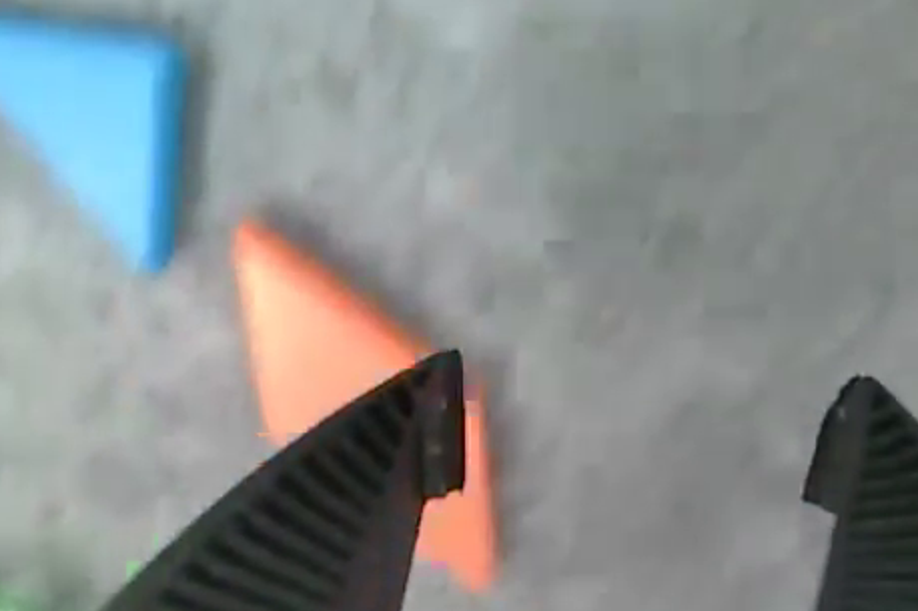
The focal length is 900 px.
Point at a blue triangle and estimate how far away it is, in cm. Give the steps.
Location: (91, 95)
Edge pixels: (37, 153), (163, 39)
Apparent size = √((163 - 37)² + (153 - 39)²) = 170 px
True size ≈ 2.6 cm
Distance = focal length × true size / apparent size = 900 × 2.6 / 170 = 13.8 cm
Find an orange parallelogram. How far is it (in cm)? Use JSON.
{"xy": [321, 345], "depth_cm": 14.9}
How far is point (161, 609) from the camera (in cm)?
8.1
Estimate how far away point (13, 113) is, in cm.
13.6
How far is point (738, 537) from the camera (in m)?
0.173
